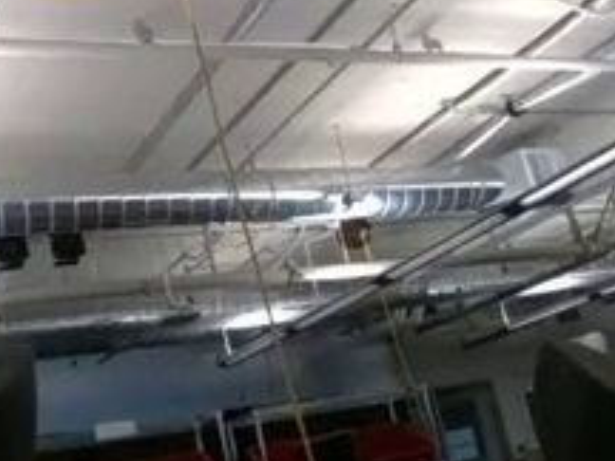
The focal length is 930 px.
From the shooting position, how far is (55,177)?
12.110 ft

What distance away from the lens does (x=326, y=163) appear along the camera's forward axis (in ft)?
14.40

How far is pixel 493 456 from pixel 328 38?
7.983 ft

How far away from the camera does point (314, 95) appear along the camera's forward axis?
3.76 meters

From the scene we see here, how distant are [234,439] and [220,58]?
1853 mm

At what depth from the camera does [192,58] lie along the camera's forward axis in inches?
127.98

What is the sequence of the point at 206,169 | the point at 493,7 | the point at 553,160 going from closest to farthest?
the point at 493,7 < the point at 206,169 < the point at 553,160

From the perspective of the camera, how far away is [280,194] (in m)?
4.12

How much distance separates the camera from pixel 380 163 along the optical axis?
4.51 m

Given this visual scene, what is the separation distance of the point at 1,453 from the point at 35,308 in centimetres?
442.4

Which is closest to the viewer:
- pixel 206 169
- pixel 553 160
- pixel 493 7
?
pixel 493 7

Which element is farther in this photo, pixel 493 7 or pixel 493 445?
pixel 493 445

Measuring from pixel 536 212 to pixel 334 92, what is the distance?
1.42 meters

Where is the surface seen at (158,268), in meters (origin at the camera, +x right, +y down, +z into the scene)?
(-0.759, 0.192, 4.593)

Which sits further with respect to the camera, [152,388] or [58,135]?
[152,388]

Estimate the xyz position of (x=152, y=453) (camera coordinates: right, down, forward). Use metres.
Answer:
(-0.694, 0.989, 4.048)

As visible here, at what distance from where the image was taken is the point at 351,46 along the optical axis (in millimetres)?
3392

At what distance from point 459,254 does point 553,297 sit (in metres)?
0.55

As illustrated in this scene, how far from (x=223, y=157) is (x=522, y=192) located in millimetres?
1495

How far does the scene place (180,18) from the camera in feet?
9.96

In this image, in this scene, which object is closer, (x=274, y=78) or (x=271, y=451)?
(x=274, y=78)

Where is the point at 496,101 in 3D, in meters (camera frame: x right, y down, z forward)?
(0.823, -0.576, 4.214)

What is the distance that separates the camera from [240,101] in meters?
3.67
